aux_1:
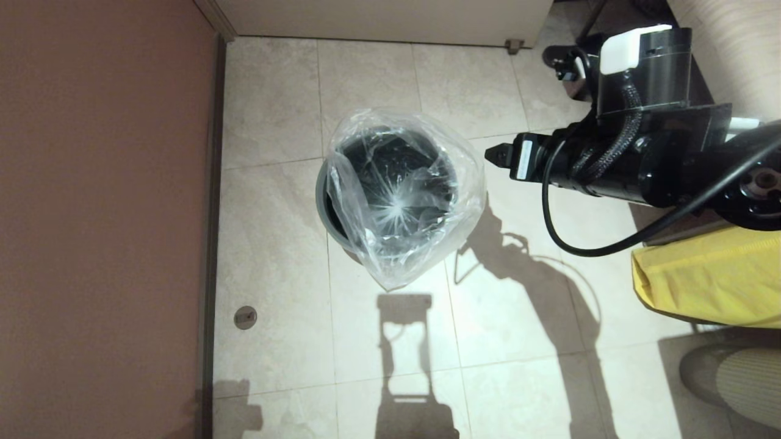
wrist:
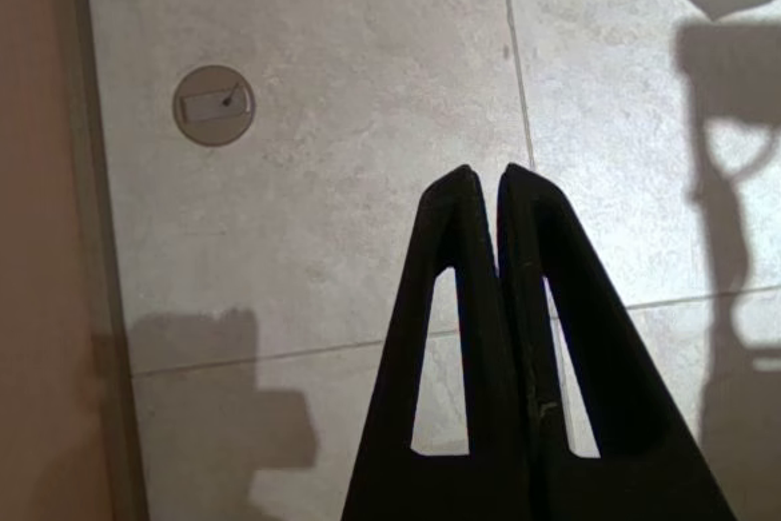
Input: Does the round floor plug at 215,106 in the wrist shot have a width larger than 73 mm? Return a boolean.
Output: False
